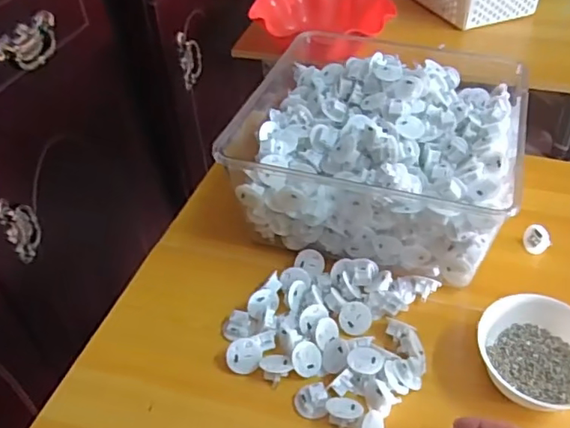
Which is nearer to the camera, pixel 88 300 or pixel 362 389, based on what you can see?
pixel 362 389

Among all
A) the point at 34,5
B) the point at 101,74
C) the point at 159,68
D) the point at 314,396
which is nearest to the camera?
the point at 314,396

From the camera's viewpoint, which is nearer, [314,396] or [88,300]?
[314,396]

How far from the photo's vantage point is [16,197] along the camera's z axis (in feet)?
2.11

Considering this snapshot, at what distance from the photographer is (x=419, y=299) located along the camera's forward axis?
57.3cm

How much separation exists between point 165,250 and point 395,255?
0.26 m

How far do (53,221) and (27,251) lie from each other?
0.161 feet

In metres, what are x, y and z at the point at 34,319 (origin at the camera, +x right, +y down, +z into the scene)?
(-0.299, 0.128, 0.701)

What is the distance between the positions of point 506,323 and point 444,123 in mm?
232

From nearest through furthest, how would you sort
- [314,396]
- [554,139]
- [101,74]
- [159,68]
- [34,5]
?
[314,396]
[34,5]
[101,74]
[159,68]
[554,139]

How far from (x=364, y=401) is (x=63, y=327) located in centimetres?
43.6

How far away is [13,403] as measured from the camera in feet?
2.24

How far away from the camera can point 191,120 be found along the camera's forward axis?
911mm

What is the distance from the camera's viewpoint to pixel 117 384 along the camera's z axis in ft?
1.72

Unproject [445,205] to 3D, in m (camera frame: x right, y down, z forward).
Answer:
(0.153, -0.008, 0.510)

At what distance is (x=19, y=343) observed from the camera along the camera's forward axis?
26.93 inches

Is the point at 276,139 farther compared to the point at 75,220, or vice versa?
the point at 75,220

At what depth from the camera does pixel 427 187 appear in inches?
21.50

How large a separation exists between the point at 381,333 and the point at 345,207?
134 mm

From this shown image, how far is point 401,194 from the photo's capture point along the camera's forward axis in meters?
0.52

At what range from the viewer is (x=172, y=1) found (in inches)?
30.77

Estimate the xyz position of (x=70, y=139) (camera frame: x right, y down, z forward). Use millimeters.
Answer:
(-258, -90, 703)

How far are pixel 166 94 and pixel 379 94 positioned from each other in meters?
0.35
